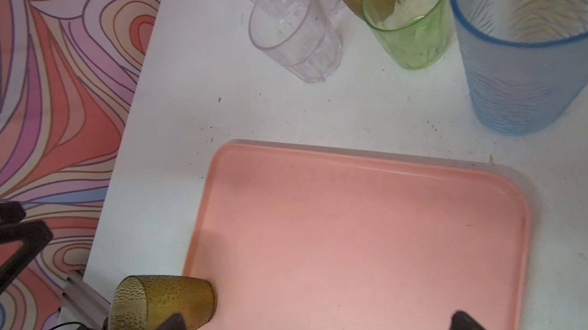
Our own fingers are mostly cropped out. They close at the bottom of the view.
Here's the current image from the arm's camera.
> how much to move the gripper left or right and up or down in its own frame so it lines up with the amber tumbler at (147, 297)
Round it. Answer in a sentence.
Aligning the claw with the amber tumbler at (147, 297) in the gripper's own frame takes 7in to the left and 6in down.
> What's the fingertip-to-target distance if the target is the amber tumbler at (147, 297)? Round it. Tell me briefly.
Roughly 10in.
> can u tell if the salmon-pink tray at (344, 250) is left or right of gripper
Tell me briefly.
Right, judging by the image.
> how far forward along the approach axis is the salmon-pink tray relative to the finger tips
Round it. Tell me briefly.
About 6in, forward only.
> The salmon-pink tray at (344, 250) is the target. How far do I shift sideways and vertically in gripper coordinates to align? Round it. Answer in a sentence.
Move the gripper 1in to the right and 4in down.
